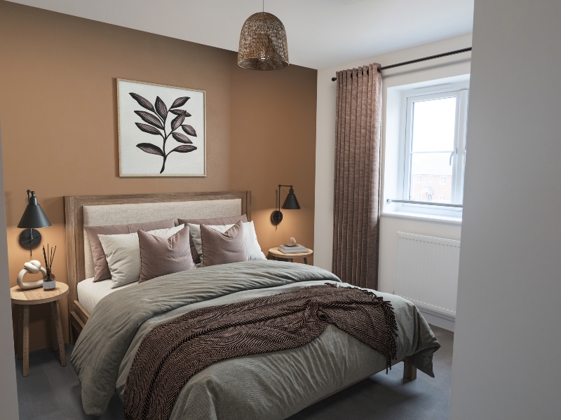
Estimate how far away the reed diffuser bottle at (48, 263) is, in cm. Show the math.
Endpoints: (49, 244), (49, 290)
Physical span ≈ 33.4 cm
Span in pixels = 290 - 244 = 46 px
Focal length ≈ 410 px
Distance = focal length × physical span / span in pixels = 410 × 33.4 / 46 = 297.7 cm
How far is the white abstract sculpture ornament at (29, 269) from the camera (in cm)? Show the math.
Endpoints: (31, 260), (31, 289)
Physical span ≈ 21.2 cm
Span in pixels = 289 - 260 = 29 px
Distance = focal length × physical span / span in pixels = 410 × 21.2 / 29 = 299.7 cm
